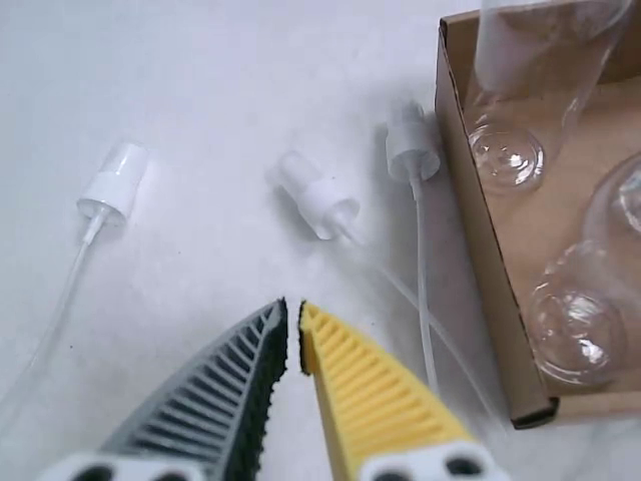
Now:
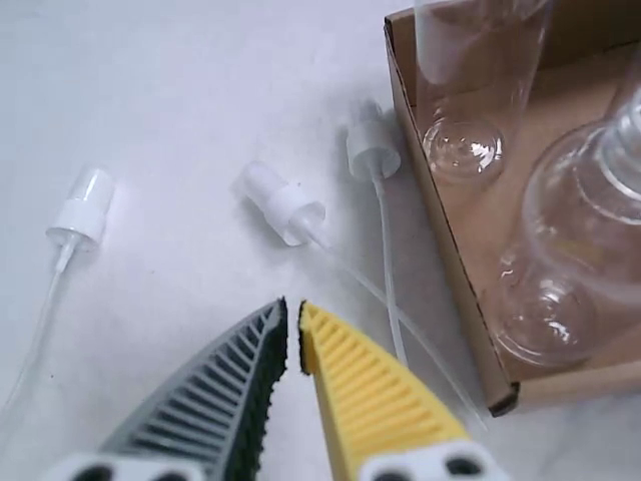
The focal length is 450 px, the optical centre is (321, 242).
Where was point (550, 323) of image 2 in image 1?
[580, 340]
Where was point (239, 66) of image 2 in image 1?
[280, 55]
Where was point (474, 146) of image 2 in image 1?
[513, 157]
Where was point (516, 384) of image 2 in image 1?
[554, 399]
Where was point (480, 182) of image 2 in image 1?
[517, 194]
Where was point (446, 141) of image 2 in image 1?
[486, 150]
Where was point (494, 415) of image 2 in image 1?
[517, 427]
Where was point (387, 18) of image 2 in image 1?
[443, 20]
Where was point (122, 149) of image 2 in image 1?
[157, 127]
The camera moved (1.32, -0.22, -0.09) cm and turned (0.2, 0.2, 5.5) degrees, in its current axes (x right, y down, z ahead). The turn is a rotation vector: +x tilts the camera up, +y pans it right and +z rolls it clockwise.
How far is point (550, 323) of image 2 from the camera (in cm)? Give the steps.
In image 1: (580, 340)
Lens distortion: small
Without the rotation = (580, 340) rotated by (-0.2, -0.2, -5.5) degrees = (586, 316)
Parallax in x = 586 - 550 = 36 px
Pixels from centre = 586 - 321 = 265 px
Depth = (focal length × move right - pixels from centre × move ahead) / parallax = (450 × 1.32 - 265 × (-0.09)) / 36 = (594 - (-23.85)) / 36 = 617.85 / 36 = 17.2 cm
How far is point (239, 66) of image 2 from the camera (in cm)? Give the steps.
In image 1: (280, 55)
Lens distortion: small
Without the rotation = (280, 55) rotated by (-0.2, -0.2, -5.5) degrees = (261, 62)
Parallax in x = 261 - 239 = 22 px
Pixels from centre = 261 - 321 = -60 px
Depth = (focal length × move right - pixels from centre × move ahead) / parallax = (450 × 1.32 - (-60) × (-0.09)) / 22 = (594 - 5.4) / 22 = 588.6 / 22 = 26.8 cm
